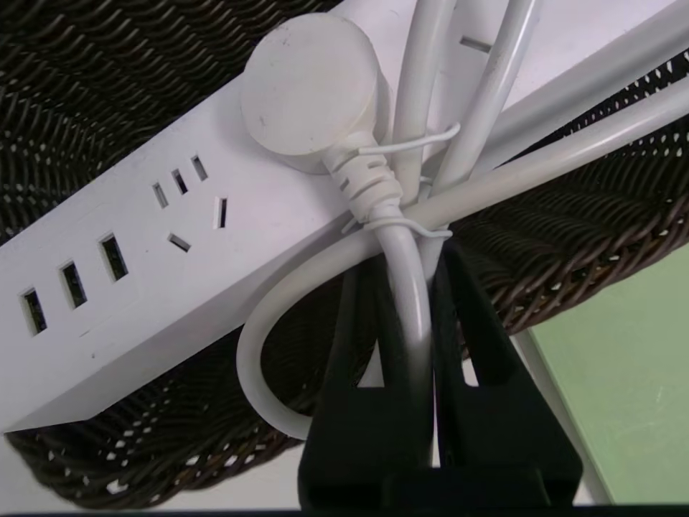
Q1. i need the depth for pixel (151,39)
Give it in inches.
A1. Around 8.3in.

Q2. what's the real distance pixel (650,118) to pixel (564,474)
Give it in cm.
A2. Roughly 9.3cm in a straight line.

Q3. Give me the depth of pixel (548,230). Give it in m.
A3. Looks like 0.190m.

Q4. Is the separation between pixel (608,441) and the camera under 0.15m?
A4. No

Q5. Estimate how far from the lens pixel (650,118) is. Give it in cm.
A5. Looks like 11.7cm.

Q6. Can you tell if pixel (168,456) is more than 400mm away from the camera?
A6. No

